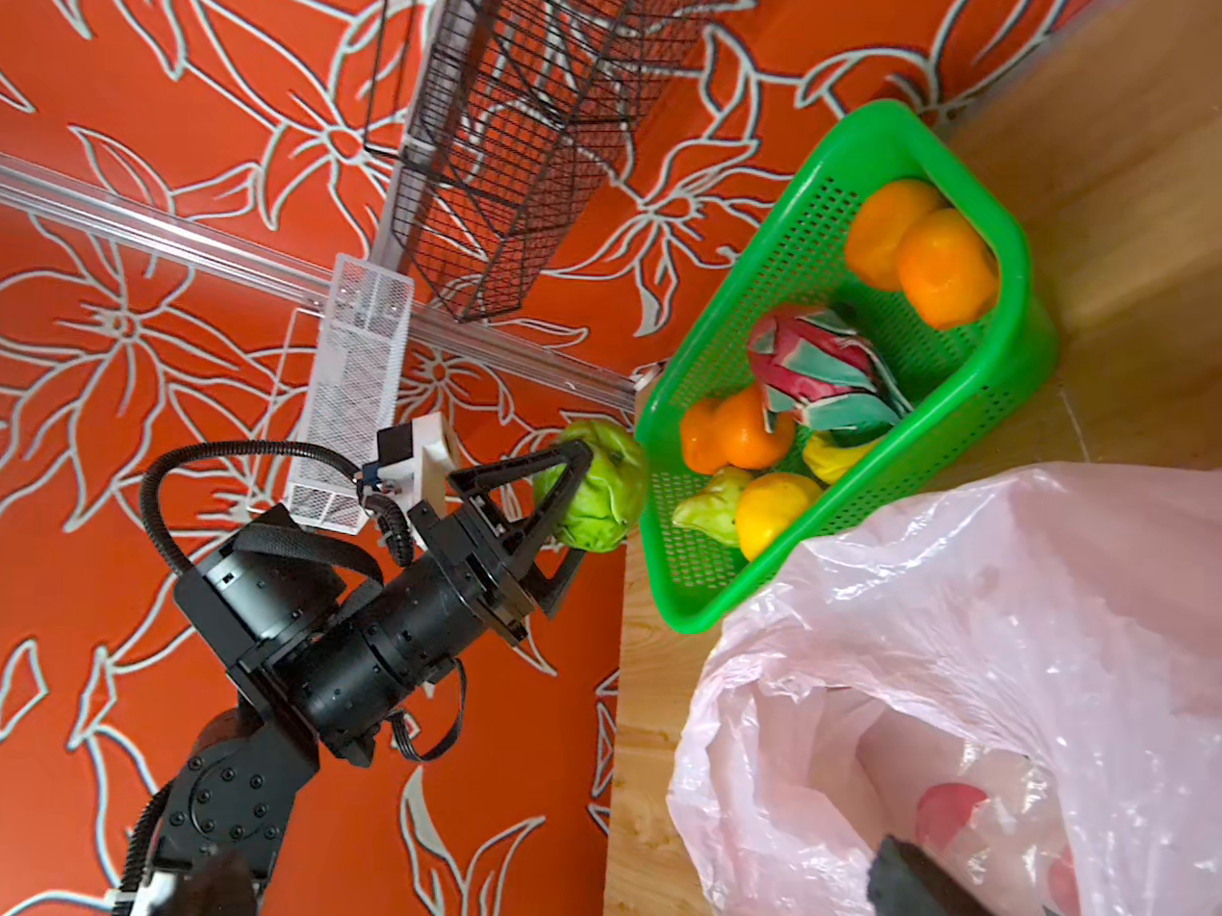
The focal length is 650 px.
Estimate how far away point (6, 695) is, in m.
0.60
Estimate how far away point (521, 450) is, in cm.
90.6
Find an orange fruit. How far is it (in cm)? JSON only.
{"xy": [944, 255], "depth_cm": 41.4}
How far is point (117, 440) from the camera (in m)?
0.69
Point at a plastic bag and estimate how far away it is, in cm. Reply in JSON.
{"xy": [1161, 688], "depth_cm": 17.0}
